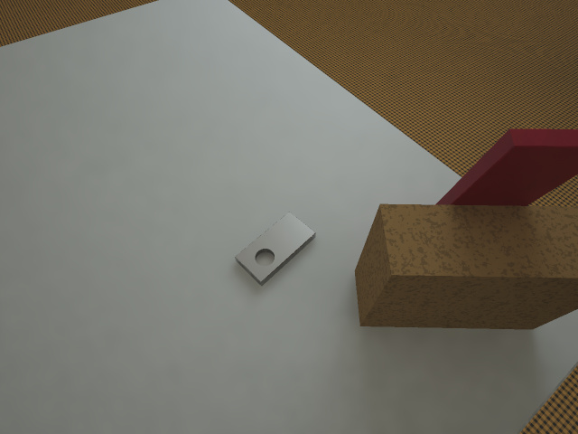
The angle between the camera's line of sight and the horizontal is 56°.
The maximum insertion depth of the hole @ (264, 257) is 0.6 cm.
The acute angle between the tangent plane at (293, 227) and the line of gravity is 90°.
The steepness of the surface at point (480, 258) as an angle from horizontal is 0°.
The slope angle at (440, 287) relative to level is 90°.
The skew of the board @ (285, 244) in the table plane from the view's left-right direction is 45°.
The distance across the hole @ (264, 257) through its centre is 1.7 cm.
